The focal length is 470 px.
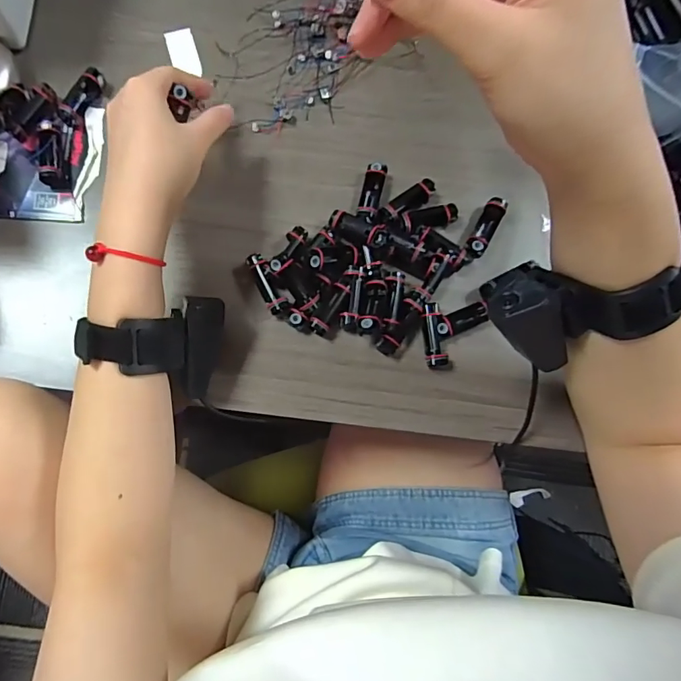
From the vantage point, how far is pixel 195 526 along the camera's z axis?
409 millimetres

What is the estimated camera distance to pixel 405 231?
38.8 centimetres

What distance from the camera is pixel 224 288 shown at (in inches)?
14.72

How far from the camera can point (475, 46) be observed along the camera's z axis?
0.182m

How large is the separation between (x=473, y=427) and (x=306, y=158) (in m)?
0.261

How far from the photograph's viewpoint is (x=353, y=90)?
41.6 centimetres

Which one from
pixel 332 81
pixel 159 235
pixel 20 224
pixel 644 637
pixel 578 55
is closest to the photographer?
pixel 578 55

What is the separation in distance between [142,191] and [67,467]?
0.179m

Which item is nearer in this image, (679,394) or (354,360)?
(679,394)

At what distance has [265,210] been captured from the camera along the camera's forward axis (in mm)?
387

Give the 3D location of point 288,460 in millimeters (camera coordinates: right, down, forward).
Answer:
(-70, 158, 598)

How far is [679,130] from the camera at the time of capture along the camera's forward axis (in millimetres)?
336

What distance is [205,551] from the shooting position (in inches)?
15.90

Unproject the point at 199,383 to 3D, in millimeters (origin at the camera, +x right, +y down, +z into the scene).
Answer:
(-103, 32, 332)

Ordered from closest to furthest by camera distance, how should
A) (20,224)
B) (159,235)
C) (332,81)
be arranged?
(159,235), (20,224), (332,81)

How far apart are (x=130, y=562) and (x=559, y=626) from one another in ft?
0.774

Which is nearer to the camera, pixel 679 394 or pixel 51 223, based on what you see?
pixel 679 394

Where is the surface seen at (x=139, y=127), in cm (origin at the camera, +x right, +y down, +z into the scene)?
(-12.4, -13.0, 28.5)

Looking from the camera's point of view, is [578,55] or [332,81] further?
[332,81]

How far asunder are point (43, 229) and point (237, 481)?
0.379 m

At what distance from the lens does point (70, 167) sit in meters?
0.370

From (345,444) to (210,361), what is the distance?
0.282 m

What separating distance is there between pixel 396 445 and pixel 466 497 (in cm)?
9.4
